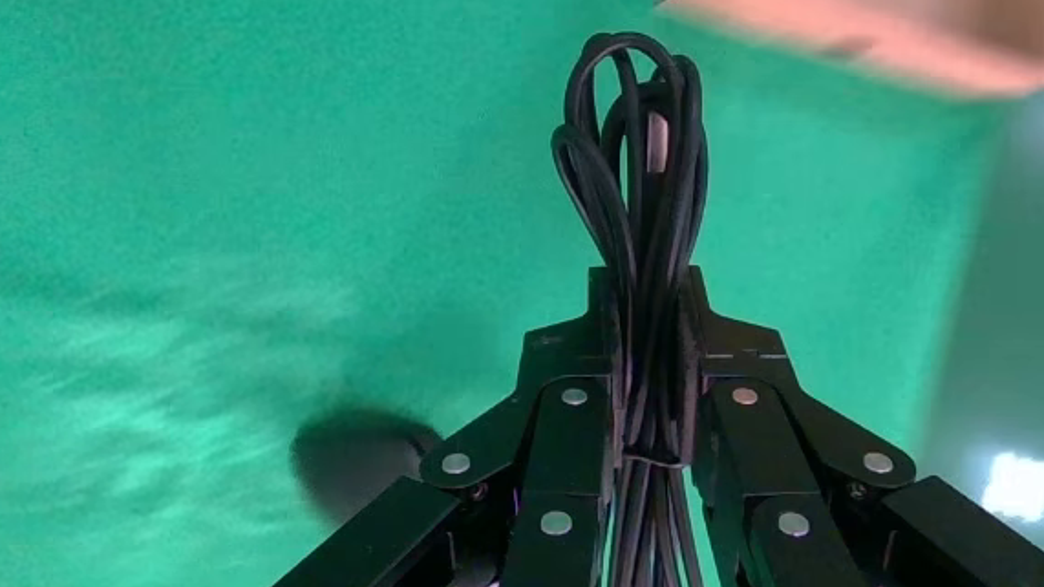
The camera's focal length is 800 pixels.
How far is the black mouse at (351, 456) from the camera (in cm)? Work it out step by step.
Real span: about 5.3 cm
Edge pixels: (300, 489), (410, 419)
Span in the image = sqrt((410 - 300)^2 + (489 - 419)^2) = 130 px
Distance = focal length * real span / span in the image = 800 * 5.3 / 130 = 32.6 cm
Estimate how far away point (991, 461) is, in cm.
43.6
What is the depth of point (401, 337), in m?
0.335
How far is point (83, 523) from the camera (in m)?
0.308
